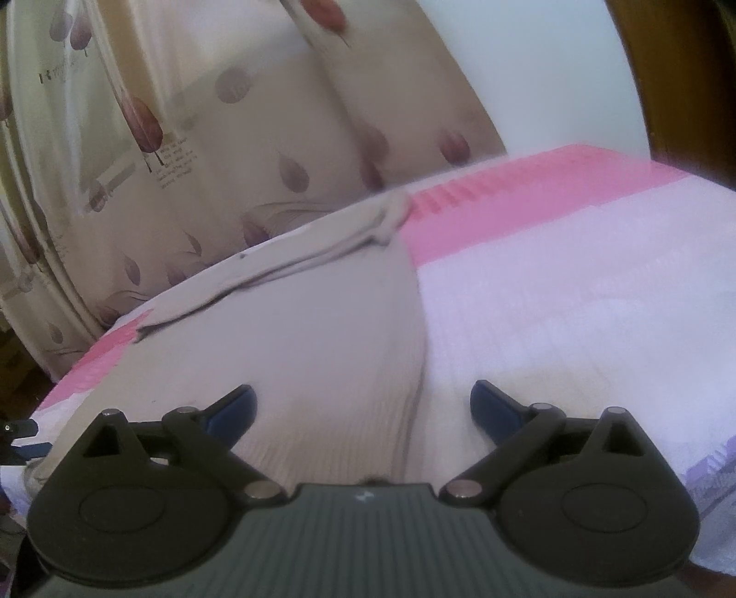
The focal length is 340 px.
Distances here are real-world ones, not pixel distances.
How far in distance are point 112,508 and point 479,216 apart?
1.236 feet

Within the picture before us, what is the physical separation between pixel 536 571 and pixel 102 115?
0.96 meters

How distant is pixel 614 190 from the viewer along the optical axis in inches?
10.71

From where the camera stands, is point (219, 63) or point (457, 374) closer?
point (457, 374)

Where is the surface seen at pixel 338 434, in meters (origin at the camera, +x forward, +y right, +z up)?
(0.150, -0.011, -0.060)

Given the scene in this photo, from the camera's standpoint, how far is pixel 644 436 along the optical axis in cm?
6.0

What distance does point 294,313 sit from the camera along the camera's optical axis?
1.005ft

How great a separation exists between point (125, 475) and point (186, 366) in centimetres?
28.4

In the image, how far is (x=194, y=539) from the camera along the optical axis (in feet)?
0.13

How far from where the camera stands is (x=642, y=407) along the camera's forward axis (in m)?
0.10

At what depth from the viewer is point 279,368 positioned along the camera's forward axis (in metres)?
0.24

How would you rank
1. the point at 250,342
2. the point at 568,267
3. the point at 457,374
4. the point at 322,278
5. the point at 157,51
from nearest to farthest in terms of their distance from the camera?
the point at 457,374
the point at 568,267
the point at 250,342
the point at 322,278
the point at 157,51

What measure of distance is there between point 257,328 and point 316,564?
28.9cm

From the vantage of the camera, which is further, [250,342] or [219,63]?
[219,63]

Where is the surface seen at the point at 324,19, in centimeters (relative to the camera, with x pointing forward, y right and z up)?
(43.4, -6.5, 49.0)

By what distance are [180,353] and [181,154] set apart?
47.4 centimetres

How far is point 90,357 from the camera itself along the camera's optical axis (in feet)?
1.95

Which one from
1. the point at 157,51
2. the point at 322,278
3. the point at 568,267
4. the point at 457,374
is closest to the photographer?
the point at 457,374

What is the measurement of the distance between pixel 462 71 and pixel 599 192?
0.40 m

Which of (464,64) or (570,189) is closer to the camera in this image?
(570,189)

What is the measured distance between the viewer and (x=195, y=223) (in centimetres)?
66.6

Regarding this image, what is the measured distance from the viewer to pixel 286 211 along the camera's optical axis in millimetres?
677

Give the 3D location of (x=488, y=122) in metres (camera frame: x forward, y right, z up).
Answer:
(0.561, 0.242, 0.350)
